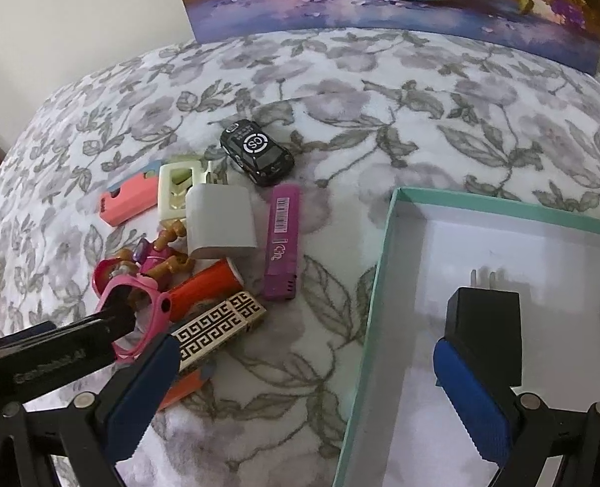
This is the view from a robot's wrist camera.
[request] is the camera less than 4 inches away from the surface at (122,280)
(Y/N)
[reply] N
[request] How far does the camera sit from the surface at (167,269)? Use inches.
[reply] About 7.3 inches
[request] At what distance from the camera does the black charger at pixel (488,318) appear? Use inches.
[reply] About 5.1 inches
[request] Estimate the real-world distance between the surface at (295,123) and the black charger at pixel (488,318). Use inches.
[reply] About 8.2 inches
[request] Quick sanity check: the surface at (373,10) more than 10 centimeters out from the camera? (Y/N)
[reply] Y
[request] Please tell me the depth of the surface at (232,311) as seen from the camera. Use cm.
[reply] About 16.7 centimeters
